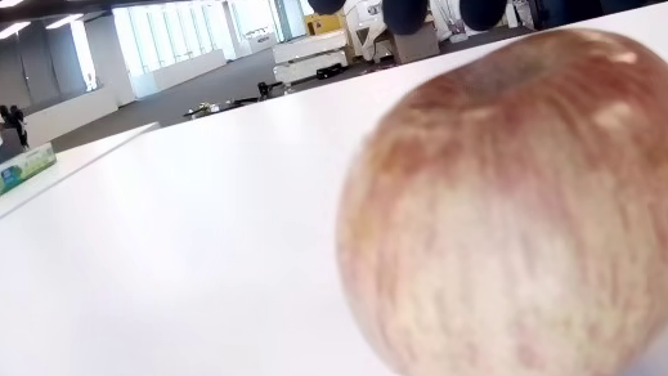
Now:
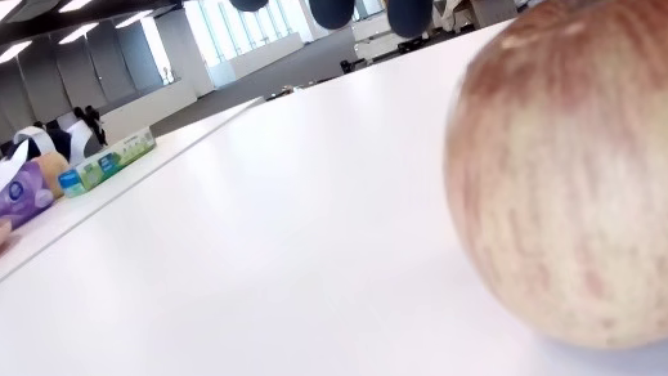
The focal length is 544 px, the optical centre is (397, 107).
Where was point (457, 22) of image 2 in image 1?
[377, 52]
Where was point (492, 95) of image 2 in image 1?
moved
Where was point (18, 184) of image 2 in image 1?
out of view
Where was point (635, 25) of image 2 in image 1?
moved
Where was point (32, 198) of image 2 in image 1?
out of view
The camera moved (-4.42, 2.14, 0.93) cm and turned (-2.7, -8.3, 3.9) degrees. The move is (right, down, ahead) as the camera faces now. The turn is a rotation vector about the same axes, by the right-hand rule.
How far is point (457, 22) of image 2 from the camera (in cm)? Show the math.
Same point in image 1: (377, 52)
Lens distortion: small
With the camera's turn undone = (377, 52) rotated by (2.7, 8.3, -3.9) degrees = (451, 24)
Parallax in x = 451 − 457 = -6 px, too small to triangulate
Estimated depth ≈ 540.7 cm
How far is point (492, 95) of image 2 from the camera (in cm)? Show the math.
Same point in image 1: it moved, so can't triangulate
Estimated depth ≈ 8.4 cm
